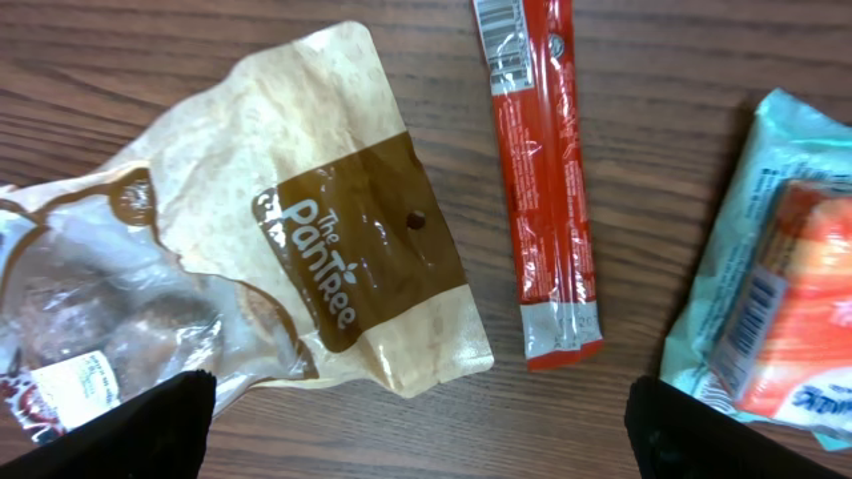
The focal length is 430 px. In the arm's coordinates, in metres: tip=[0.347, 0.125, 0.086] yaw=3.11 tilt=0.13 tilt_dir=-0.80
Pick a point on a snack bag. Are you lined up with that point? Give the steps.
Snack bag: at (525, 27)
Where the gripper would land: (443, 250)
Error right in the image ≈ 0.025 m
Error up in the image ≈ 0.083 m
Image right, in the arm's axes = (cos(yaw), sin(yaw)) = (cos(3.11), sin(3.11)) = (-1.000, 0.032)
Image up, in the arm's axes = (-sin(yaw), cos(yaw)) = (-0.032, -1.000)
Move = error right * image right + error up * image up = 0.025 * (-1.000, 0.032) + 0.083 * (-0.032, -1.000) = (-0.028, -0.082) m
Goal = tip + move = (0.347, 0.125) + (-0.028, -0.082) = (0.319, 0.043) m
Length of the move = sqrt((-0.028)^2 + (-0.082)^2) = 0.087 m
Lined up (within 0.02 m)? 0.087 >= 0.02, so no
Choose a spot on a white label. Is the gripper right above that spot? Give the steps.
White label: at (740, 343)
Where the gripper would land: (443, 250)
Error right in the image ≈ 0.101 m
Error up in the image ≈ -0.015 m
Image right, in the arm's axes = (cos(yaw), sin(yaw)) = (cos(3.11), sin(3.11)) = (-1.000, 0.032)
Image up, in the arm's axes = (-sin(yaw), cos(yaw)) = (-0.032, -1.000)
Move = error right * image right + error up * image up = 0.101 * (-1.000, 0.032) + (-0.015) * (-0.032, -1.000) = (-0.101, 0.018) m
Goal = tip + move = (0.347, 0.125) + (-0.101, 0.018) = (0.246, 0.143) m
Length of the move = sqrt((-0.101)^2 + 0.018^2) = 0.103 m
Lined up (within 0.02 m)? 0.103 >= 0.02, so no
